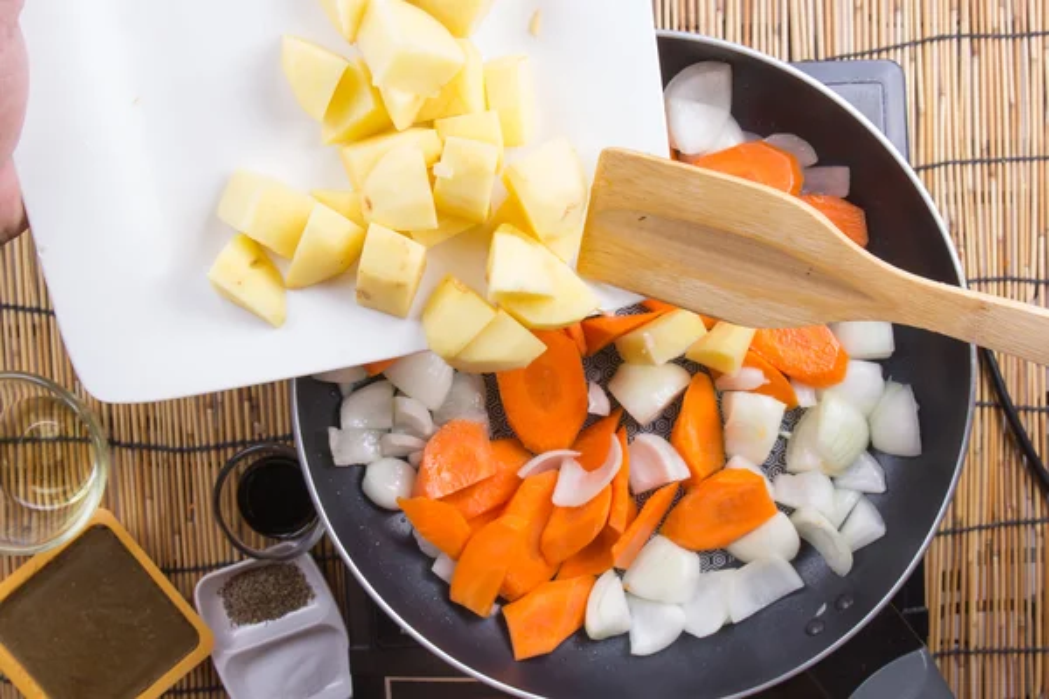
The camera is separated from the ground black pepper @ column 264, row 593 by 641 millimeters.
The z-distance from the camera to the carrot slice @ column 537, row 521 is 608 millimeters.
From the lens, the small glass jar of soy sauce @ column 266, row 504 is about 644 millimeters away.
